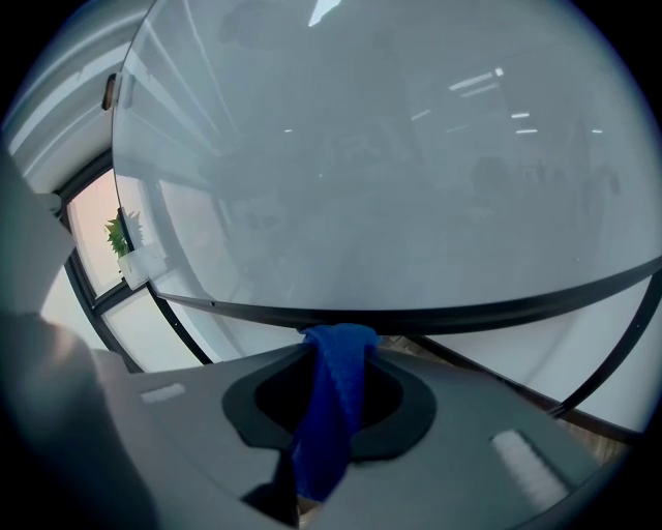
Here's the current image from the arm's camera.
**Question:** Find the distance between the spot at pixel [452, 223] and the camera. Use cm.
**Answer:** Depth: 7.0 centimeters.

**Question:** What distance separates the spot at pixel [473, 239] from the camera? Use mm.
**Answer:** Its depth is about 68 millimeters.

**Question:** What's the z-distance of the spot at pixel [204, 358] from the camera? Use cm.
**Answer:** The camera is 47.8 centimeters from the spot at pixel [204, 358].

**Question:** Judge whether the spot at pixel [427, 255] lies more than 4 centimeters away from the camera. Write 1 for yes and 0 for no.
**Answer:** 1

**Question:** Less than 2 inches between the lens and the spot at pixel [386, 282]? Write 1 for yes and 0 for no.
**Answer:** 0

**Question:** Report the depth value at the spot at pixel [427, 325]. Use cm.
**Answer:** Roughly 9.1 centimeters.

